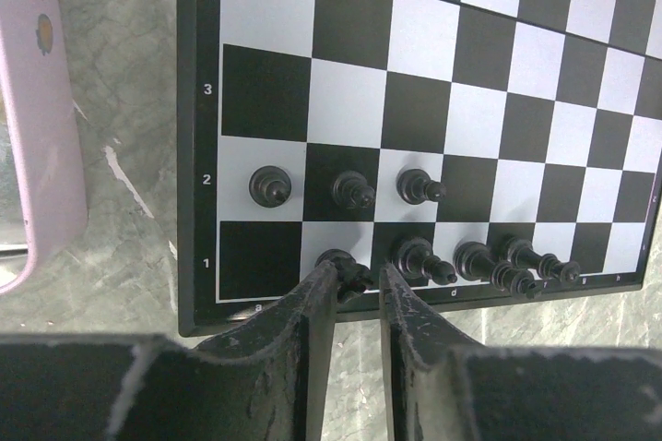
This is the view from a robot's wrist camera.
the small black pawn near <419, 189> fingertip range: 4.8 cm
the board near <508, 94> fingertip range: 11.3 cm
